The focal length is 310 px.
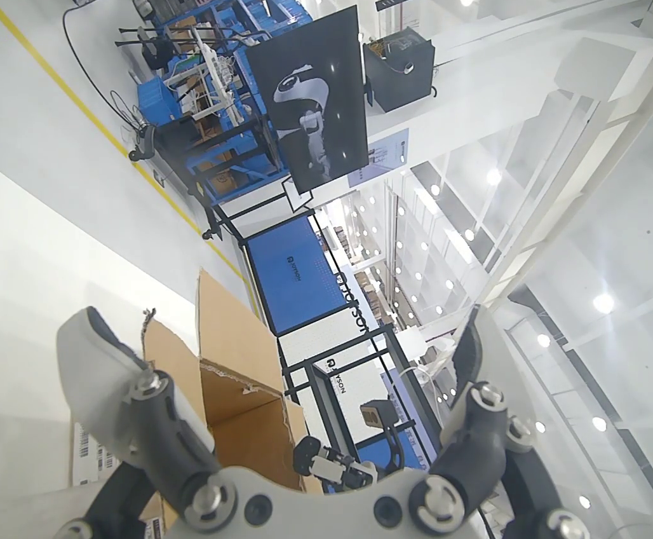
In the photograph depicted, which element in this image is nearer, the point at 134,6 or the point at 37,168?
the point at 37,168

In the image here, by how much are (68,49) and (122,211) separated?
4.038 feet

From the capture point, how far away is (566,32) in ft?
12.479

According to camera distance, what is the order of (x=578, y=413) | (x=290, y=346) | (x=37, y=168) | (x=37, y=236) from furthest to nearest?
(x=578, y=413)
(x=290, y=346)
(x=37, y=168)
(x=37, y=236)

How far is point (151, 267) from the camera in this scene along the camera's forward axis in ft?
6.141

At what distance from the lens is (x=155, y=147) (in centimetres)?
246.9

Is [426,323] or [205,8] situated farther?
[426,323]

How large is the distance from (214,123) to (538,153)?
664.0cm

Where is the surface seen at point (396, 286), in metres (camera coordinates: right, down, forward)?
(1.884, 0.456, 8.180)

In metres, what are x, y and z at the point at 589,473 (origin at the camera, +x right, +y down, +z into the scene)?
(7.163, 5.467, 7.309)

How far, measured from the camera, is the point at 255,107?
11.160 ft

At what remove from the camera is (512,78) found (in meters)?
3.829

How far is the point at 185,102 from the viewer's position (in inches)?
125.92

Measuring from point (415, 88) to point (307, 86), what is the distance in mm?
1837

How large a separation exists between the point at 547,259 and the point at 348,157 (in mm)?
7588

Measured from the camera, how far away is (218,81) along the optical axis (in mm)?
2658

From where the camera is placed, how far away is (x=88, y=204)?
1542mm

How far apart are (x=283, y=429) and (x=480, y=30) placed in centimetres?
535.9

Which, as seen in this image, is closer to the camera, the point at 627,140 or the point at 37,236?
the point at 37,236

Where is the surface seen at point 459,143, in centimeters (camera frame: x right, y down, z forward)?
(187.0, -176.9, 437.3)

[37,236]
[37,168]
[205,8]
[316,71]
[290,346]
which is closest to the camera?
[37,236]

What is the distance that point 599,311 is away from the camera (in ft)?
23.648

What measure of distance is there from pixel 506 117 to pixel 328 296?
3.557 metres
